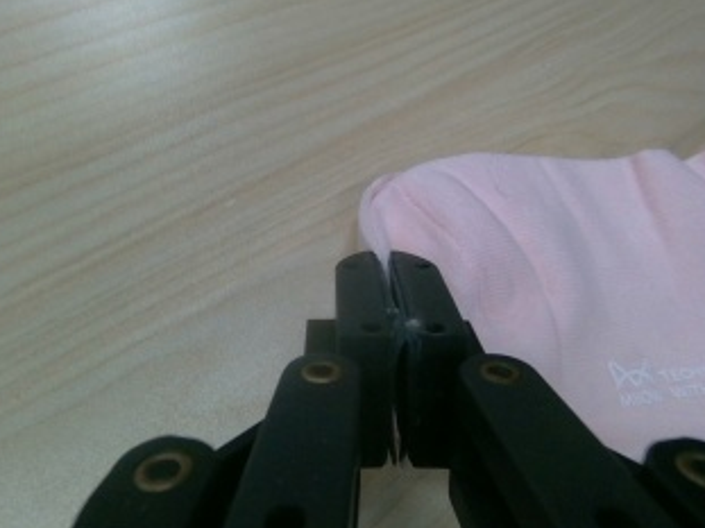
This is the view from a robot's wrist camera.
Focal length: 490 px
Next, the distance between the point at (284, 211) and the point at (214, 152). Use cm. Just about 2.6 centimeters.
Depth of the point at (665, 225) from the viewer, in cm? 12.5 centimeters.
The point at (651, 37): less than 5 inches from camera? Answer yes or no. no
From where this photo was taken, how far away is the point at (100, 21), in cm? 14.4 centimeters, roughly.
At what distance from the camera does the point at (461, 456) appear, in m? It's roughly 0.074 meters from the lens.
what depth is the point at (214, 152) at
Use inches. Maybe 5.2 inches.
